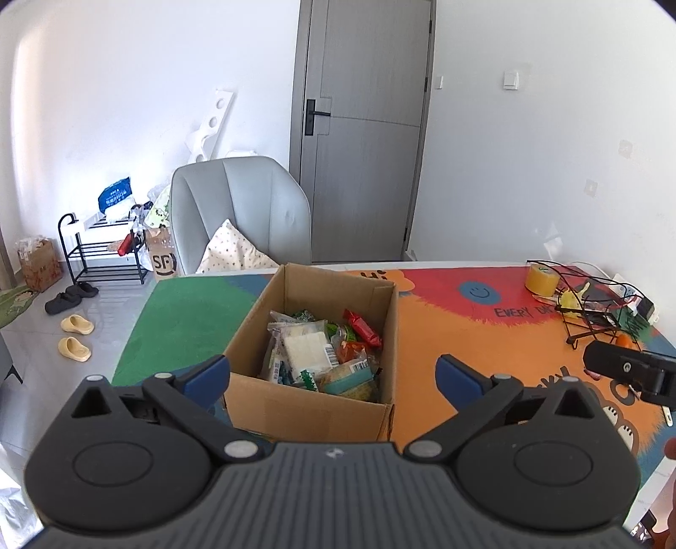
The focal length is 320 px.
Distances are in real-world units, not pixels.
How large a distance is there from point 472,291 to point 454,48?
1.604 metres

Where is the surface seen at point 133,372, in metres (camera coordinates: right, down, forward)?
(-0.263, 0.119, 0.342)

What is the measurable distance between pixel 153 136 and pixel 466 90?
181.8 centimetres

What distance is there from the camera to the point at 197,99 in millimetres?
1493

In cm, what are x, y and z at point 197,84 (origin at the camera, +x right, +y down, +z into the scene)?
(-78.9, -115.8, 144.3)

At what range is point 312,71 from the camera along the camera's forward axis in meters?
1.547

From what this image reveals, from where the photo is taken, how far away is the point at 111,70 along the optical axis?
4.020 feet

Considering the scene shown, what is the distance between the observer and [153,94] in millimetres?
1400

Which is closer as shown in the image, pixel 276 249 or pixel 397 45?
pixel 276 249

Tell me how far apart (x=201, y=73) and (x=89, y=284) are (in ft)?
5.198

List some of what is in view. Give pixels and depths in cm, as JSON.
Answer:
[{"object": "cardboard box", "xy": [311, 351], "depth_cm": 31.2}, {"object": "red wrapper", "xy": [362, 327], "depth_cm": 39.7}]

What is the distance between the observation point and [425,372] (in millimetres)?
396

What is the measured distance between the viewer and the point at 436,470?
52 millimetres

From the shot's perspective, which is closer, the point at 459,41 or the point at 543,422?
the point at 543,422

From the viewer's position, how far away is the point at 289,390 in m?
0.241

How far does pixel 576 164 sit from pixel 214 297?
45.21 inches

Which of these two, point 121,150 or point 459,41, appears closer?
point 459,41

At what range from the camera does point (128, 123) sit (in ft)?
4.733
